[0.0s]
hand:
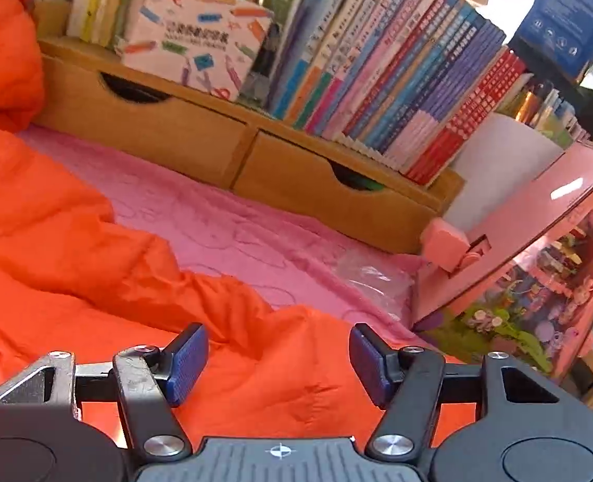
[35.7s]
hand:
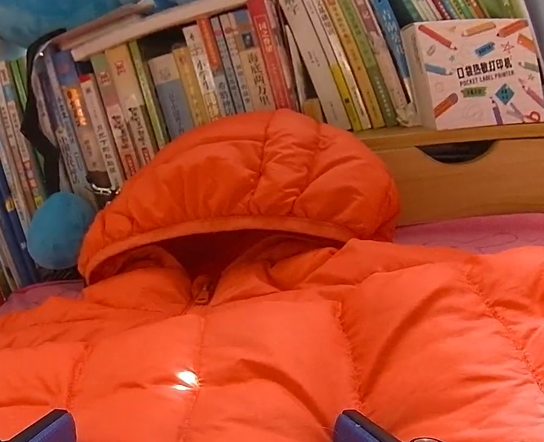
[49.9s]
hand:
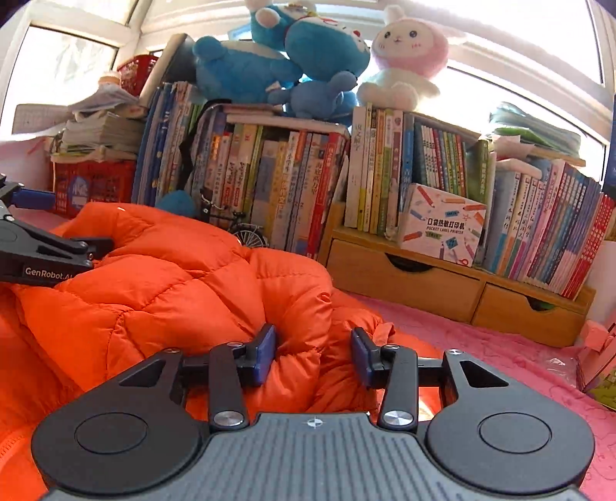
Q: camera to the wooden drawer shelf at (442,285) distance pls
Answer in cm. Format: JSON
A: {"result_cm": 38.4}
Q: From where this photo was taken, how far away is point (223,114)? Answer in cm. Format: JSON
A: {"result_cm": 41.7}
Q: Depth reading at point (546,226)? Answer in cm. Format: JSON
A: {"result_cm": 36.0}
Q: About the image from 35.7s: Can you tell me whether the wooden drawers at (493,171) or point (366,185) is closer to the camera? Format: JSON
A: {"result": "point (366,185)"}
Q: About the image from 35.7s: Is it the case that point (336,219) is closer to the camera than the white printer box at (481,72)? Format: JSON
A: {"result": true}
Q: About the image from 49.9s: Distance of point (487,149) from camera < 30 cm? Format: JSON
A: {"result": false}
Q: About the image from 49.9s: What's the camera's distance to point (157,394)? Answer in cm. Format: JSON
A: {"result_cm": 6.0}
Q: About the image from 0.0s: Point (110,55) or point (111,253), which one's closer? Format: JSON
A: {"result": "point (111,253)"}
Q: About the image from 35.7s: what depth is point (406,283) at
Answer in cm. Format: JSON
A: {"result_cm": 20.4}
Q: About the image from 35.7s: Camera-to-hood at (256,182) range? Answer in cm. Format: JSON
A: {"result_cm": 28.7}
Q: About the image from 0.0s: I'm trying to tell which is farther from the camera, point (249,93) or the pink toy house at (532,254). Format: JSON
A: {"result": "point (249,93)"}
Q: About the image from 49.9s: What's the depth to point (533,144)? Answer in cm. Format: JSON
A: {"result_cm": 34.0}
